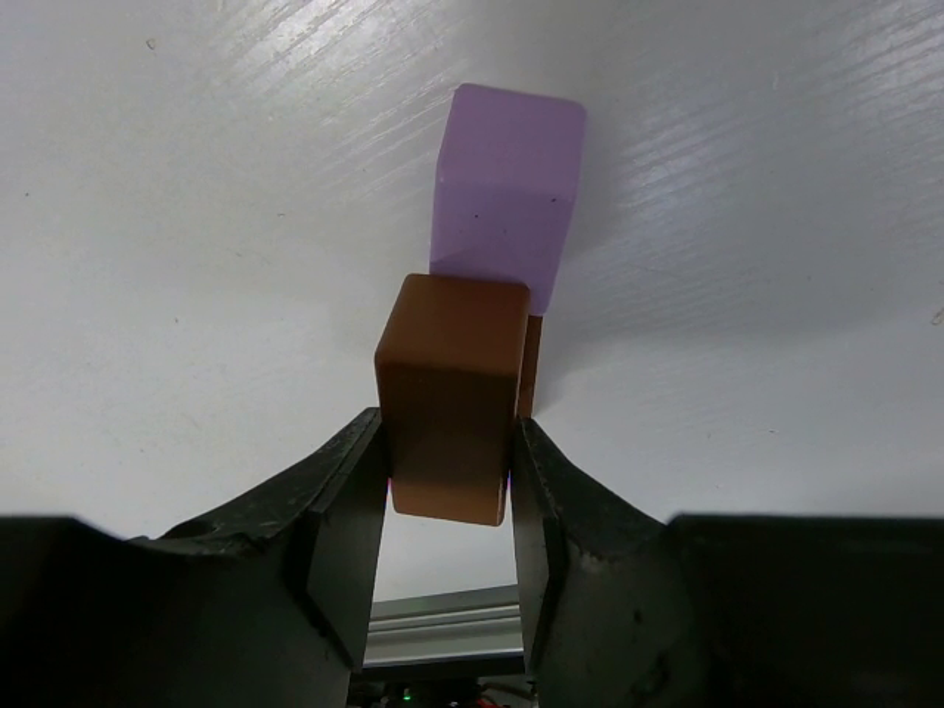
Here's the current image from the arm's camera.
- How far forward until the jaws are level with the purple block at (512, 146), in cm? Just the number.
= 3.1
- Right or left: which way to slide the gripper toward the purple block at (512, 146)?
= right
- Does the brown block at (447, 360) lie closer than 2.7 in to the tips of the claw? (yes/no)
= Yes.
